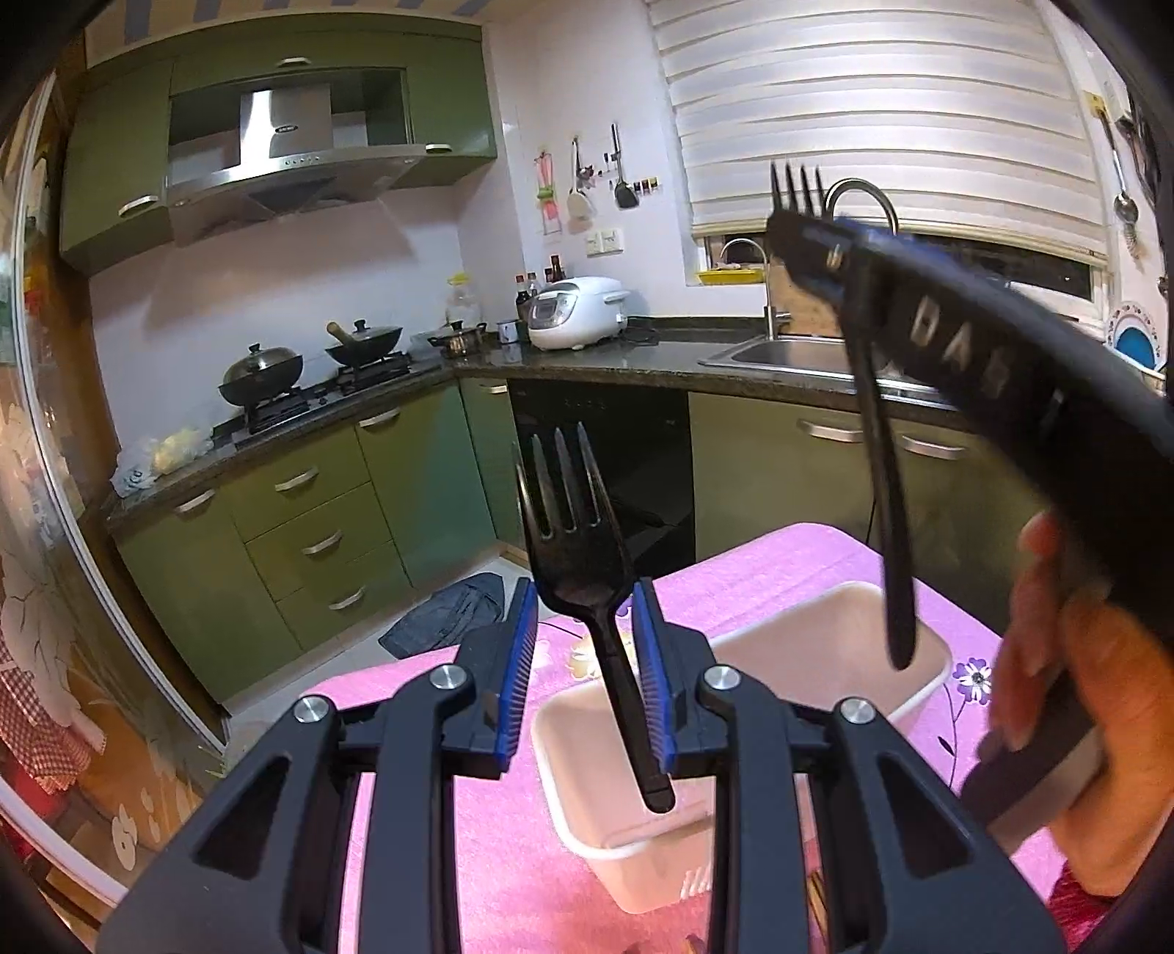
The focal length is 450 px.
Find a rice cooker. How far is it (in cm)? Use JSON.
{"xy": [577, 312], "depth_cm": 123.6}
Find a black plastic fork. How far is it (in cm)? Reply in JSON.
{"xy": [580, 564], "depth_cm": 12.9}
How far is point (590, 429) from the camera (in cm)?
113.7
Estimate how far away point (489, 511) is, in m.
1.704
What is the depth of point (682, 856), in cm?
11.1
